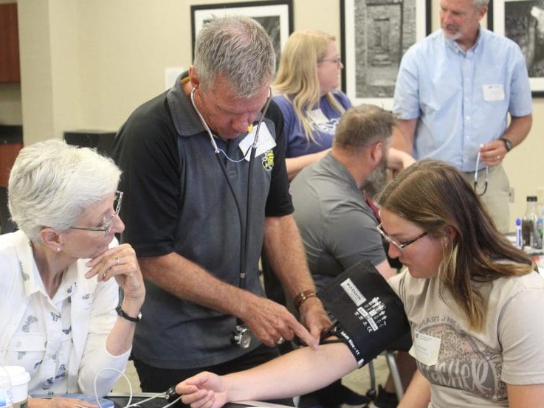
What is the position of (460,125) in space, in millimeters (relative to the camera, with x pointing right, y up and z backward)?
(974, 407, -3820)

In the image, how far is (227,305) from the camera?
194 centimetres

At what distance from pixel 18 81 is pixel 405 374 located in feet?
19.0

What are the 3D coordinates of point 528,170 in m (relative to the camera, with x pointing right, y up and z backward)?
(1.91, 0.25, -5.52)

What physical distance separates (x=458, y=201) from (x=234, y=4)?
512 centimetres

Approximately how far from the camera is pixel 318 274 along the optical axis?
9.16ft

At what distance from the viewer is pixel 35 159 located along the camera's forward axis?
1.66m

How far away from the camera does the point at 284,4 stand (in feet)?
20.3

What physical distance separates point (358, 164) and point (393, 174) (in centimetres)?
84

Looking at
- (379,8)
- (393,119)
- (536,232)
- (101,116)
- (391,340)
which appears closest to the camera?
(391,340)

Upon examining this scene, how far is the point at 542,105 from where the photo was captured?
546 centimetres

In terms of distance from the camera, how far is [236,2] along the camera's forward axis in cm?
640

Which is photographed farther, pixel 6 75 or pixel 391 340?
pixel 6 75

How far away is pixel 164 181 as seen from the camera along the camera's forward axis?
75.3 inches

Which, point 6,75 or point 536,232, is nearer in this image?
point 536,232

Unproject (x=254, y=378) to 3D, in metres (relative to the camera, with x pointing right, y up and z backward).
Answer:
(-0.04, -0.42, -1.78)

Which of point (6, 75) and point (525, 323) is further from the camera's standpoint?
point (6, 75)

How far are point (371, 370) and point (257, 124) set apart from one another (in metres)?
1.95

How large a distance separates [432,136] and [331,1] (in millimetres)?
2560

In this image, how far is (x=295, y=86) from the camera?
138 inches

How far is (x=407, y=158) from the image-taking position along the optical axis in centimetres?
354

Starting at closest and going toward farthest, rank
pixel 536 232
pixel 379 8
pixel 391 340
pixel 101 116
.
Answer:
1. pixel 391 340
2. pixel 536 232
3. pixel 379 8
4. pixel 101 116

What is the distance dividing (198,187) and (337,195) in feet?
2.80
